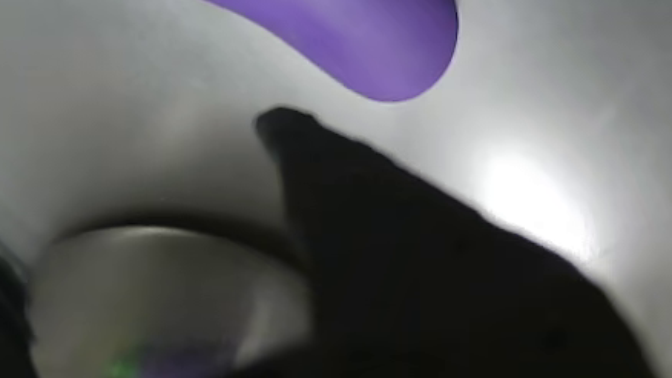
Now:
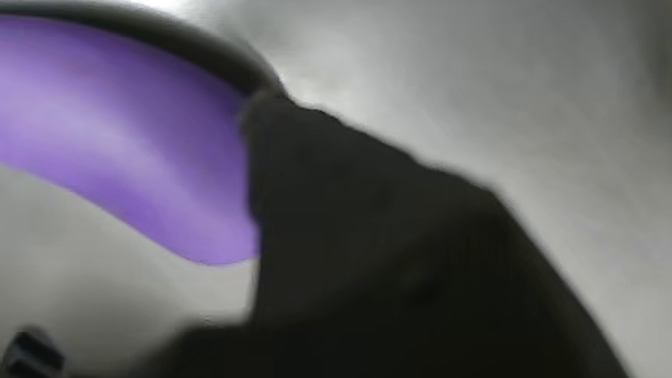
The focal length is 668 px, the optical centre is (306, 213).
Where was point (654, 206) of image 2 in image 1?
out of view
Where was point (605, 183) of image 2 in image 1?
out of view
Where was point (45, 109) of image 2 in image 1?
out of view
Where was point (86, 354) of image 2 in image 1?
[227, 192]
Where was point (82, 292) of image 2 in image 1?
[234, 128]
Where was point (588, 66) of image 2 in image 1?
out of view
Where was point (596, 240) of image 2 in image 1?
out of view
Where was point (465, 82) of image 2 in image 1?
out of view
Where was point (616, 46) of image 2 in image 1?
out of view
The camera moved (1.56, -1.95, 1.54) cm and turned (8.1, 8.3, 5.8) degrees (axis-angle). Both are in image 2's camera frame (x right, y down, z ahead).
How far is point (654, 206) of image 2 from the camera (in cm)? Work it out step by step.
Match in image 1: out of view, so can't triangulate
Depth by eye: about 19.7 cm
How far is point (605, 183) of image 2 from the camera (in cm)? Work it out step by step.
Match in image 1: out of view, so can't triangulate
Depth by eye: about 19.2 cm
